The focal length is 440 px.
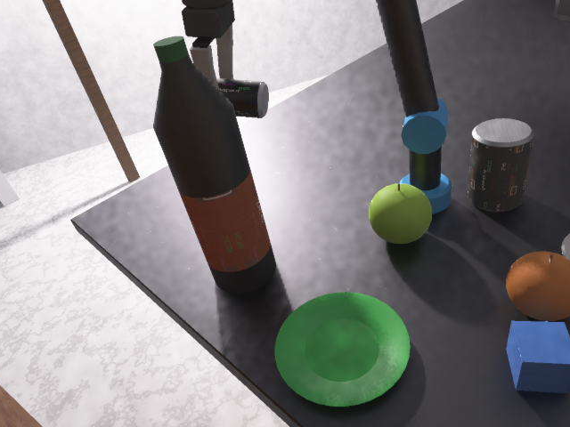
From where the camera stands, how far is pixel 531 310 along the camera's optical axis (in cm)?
43.6

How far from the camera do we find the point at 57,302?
5.265ft

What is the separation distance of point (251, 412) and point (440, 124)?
0.893m

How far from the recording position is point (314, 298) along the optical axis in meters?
0.524

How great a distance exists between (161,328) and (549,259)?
3.990ft

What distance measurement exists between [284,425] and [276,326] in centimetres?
67.8

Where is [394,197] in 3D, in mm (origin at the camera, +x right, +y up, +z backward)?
(140, 20, -552)

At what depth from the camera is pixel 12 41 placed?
7.498 ft

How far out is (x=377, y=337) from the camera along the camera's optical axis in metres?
0.475

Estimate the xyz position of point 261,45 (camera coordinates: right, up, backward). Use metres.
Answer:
(-0.144, 1.033, -2.698)

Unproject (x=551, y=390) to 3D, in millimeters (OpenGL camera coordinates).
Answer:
(244, -161, -395)

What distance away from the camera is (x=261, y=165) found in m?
0.834

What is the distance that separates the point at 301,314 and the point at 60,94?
2.483 meters

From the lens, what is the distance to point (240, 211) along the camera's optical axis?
1.660ft

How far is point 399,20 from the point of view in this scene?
49.1 cm

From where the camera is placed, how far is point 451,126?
81.6cm

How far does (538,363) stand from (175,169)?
0.394 meters
